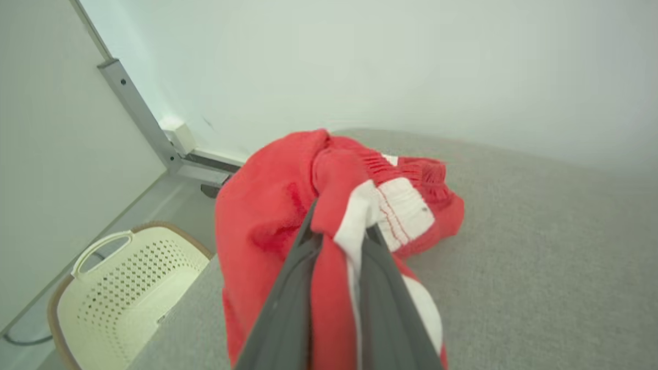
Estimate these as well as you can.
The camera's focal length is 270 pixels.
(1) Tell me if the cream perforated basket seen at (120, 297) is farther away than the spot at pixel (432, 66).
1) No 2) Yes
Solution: 2) Yes
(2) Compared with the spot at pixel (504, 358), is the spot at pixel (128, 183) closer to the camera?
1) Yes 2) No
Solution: 2) No
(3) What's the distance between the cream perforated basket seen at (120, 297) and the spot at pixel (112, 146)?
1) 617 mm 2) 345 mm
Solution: 2) 345 mm
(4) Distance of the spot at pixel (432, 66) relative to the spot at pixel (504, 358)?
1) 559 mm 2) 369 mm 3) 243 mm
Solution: 2) 369 mm
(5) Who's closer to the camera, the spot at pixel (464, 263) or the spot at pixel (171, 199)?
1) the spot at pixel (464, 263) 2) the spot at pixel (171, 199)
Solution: 1) the spot at pixel (464, 263)
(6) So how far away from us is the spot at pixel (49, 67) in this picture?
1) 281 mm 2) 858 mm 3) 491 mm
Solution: 3) 491 mm
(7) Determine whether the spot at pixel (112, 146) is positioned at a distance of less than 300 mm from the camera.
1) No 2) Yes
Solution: 1) No
